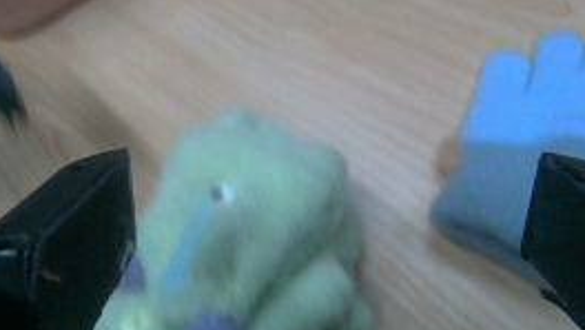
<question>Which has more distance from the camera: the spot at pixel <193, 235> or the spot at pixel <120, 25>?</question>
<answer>the spot at pixel <120, 25></answer>
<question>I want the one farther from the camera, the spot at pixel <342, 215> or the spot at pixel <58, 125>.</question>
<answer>the spot at pixel <58, 125></answer>
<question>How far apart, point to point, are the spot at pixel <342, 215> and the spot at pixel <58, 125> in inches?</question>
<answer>around 6.8 in</answer>
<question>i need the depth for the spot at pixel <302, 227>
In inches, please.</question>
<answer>around 5.8 in</answer>
